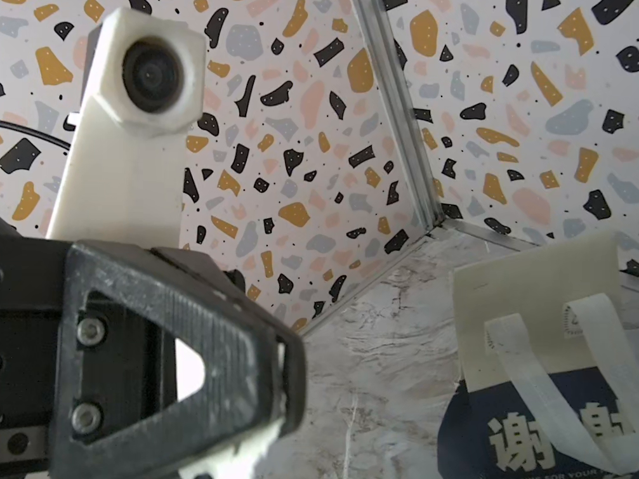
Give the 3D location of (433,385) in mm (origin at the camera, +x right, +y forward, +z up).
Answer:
(142, 619, -183)

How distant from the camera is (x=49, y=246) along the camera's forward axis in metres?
0.11

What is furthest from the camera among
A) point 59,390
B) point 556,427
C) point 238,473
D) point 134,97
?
point 556,427

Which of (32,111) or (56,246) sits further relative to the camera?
(32,111)

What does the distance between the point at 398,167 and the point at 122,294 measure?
82.3 cm

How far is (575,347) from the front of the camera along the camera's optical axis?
381 mm

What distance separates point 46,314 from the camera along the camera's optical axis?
0.359ft

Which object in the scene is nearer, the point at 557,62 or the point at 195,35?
the point at 195,35

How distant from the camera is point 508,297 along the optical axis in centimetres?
36.2

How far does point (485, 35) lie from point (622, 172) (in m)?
0.23

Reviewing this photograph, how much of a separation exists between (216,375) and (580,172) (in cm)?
69.1

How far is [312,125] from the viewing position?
0.77 m

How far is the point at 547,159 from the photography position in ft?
2.27

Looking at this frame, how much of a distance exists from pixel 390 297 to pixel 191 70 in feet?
2.22

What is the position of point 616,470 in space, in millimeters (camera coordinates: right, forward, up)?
(211, 375, -161)

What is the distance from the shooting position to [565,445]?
1.237 feet

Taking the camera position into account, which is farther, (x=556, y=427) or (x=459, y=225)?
(x=459, y=225)

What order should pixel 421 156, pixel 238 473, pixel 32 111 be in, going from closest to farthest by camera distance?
pixel 238 473 → pixel 32 111 → pixel 421 156

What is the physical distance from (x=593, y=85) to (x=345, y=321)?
0.44m

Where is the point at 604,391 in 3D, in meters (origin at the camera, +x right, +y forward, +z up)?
(0.205, 0.379, -0.108)

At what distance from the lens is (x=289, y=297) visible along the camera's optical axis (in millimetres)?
838

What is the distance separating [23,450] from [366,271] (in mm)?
830

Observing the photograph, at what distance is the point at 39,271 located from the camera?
0.349 ft
